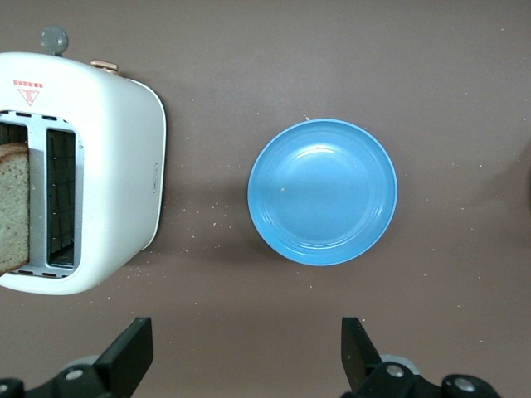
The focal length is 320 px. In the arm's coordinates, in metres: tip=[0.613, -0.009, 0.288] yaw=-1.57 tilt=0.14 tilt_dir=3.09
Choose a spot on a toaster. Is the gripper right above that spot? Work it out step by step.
Toaster: pixel (91, 123)
Going straight down, the gripper lands at: (262, 202)
Gap right in the picture: about -0.141 m
Gap up in the picture: about 0.105 m
Picture right, in the arm's axes = (cos(yaw), sin(yaw)) = (cos(-1.57), sin(-1.57)) = (0.001, -1.000)
Picture up, in the arm's axes = (-sin(yaw), cos(yaw)) = (1.000, 0.001)
Move = gap right * picture right + gap up * picture up = -0.141 * (0.001, -1.000) + 0.105 * (1.000, 0.001) = (0.105, 0.141) m
Target = tip + move = (0.613, -0.009) + (0.105, 0.141) = (0.718, 0.132) m
Distance to move = sqrt(0.105^2 + 0.141^2) = 0.176 m
Lined up (within 0.02 m)? 0.176 >= 0.02, so no
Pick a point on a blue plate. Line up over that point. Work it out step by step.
Blue plate: pixel (323, 191)
Going straight down, the gripper lands at: (262, 202)
Gap right in the picture: about 0.085 m
Gap up in the picture: about 0.013 m
Picture right, in the arm's axes = (cos(yaw), sin(yaw)) = (cos(-1.57), sin(-1.57)) = (0.001, -1.000)
Picture up, in the arm's axes = (-sin(yaw), cos(yaw)) = (1.000, 0.001)
Move = gap right * picture right + gap up * picture up = 0.085 * (0.001, -1.000) + 0.013 * (1.000, 0.001) = (0.013, -0.085) m
Target = tip + move = (0.613, -0.009) + (0.013, -0.085) = (0.626, -0.094) m
Distance to move = sqrt(0.013^2 + (-0.085)^2) = 0.086 m
Already lined up (within 0.02 m)? 0.086 >= 0.02, so no
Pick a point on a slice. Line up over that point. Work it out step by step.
Slice: pixel (13, 153)
Going straight down, the gripper lands at: (262, 202)
Gap right in the picture: about -0.203 m
Gap up in the picture: about 0.081 m
Picture right, in the arm's axes = (cos(yaw), sin(yaw)) = (cos(-1.57), sin(-1.57)) = (0.001, -1.000)
Picture up, in the arm's axes = (-sin(yaw), cos(yaw)) = (1.000, 0.001)
Move = gap right * picture right + gap up * picture up = -0.203 * (0.001, -1.000) + 0.081 * (1.000, 0.001) = (0.081, 0.203) m
Target = tip + move = (0.613, -0.009) + (0.081, 0.203) = (0.694, 0.194) m
Distance to move = sqrt(0.081^2 + 0.203^2) = 0.219 m
Already lined up (within 0.02 m)? 0.219 >= 0.02, so no
